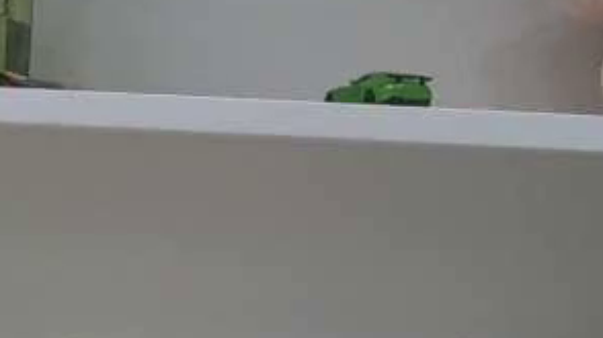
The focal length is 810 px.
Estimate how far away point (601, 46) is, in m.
0.628
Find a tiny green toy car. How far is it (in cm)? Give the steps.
Pixel: (378, 87)
Endpoints: (339, 86), (430, 90)
Size in the image = √((430 − 339)² + (90 − 86)²) = 91 px
Actual size ≈ 5.7 cm
Distance = focal length × actual size / size in the image = 810 × 5.7 / 91 = 50.7 cm
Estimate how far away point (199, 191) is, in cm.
65.0
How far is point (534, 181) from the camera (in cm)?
63.7
